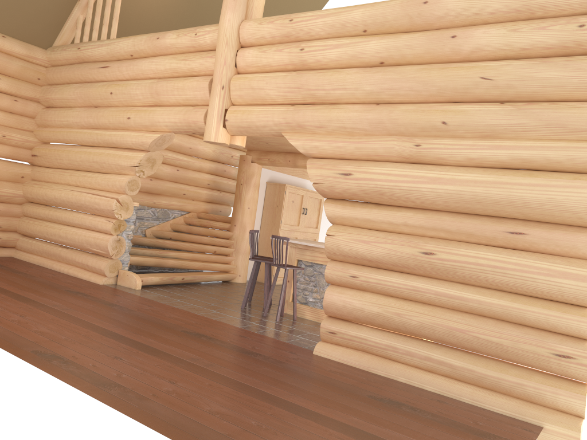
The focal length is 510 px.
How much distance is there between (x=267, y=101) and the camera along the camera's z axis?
7.28 m

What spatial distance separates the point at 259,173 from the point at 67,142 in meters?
4.07

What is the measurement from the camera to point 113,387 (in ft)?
14.1

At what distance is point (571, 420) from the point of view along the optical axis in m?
4.75

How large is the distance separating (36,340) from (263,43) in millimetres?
4953

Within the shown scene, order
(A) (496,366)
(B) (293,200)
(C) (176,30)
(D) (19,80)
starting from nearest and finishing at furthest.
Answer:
(A) (496,366)
(C) (176,30)
(D) (19,80)
(B) (293,200)

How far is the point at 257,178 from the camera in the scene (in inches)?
459

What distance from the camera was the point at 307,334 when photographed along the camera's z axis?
729cm

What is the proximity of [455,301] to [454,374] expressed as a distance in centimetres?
78

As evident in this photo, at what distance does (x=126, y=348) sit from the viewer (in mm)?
5432

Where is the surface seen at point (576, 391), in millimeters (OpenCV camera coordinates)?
(2668, 1611, 4785)

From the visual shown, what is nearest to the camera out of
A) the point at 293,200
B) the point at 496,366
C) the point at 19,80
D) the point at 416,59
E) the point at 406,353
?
the point at 496,366

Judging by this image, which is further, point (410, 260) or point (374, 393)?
point (410, 260)

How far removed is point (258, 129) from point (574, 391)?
4.95m

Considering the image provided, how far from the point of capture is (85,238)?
9255mm

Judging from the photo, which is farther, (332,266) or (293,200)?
(293,200)

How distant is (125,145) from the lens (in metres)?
8.97

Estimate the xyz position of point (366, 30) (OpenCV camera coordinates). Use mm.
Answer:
(932, -2424, 6483)

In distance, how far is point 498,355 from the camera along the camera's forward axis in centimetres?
520

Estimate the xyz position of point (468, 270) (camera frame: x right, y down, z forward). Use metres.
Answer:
(1.85, 0.53, 5.38)

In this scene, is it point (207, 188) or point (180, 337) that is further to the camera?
point (207, 188)

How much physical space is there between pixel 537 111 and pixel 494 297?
1.95 meters

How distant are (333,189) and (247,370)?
245cm
